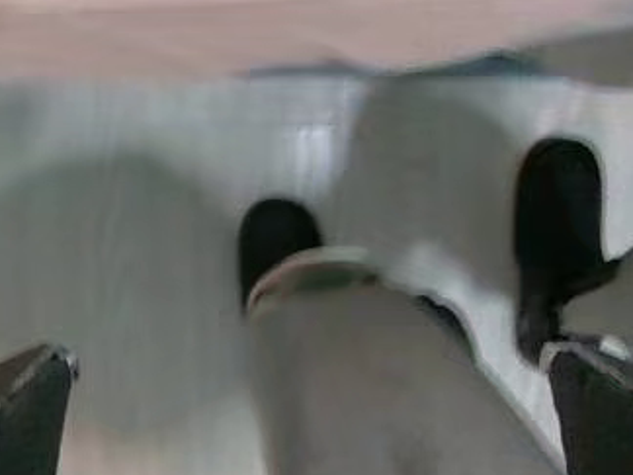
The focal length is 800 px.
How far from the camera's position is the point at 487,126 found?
0.65m

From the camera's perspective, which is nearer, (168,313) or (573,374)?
(573,374)

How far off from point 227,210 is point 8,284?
0.18 metres

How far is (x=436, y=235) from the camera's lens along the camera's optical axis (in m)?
0.66

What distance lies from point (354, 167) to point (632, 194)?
228mm

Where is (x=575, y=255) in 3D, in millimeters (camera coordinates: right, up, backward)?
(202, -15, -642)

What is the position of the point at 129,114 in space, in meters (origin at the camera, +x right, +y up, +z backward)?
(-0.143, 0.094, -0.610)

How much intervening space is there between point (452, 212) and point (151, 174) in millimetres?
242

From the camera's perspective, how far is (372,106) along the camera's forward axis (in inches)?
25.10

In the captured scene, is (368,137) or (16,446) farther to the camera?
(368,137)

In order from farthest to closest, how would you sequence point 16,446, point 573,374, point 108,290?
point 108,290 → point 573,374 → point 16,446

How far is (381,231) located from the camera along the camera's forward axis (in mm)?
655

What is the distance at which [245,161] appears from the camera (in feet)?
2.07

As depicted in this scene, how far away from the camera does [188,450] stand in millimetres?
656

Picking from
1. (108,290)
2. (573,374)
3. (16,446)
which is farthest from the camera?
(108,290)

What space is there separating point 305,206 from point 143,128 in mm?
142

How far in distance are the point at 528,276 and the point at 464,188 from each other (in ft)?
0.29

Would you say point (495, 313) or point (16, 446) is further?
point (495, 313)

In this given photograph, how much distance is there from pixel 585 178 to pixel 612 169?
0.03 m

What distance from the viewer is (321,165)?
2.098 ft

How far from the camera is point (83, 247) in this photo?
620mm

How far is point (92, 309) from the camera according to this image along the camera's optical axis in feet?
2.06

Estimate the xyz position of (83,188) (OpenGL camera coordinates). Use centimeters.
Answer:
(-18.2, 3.8, -61.3)
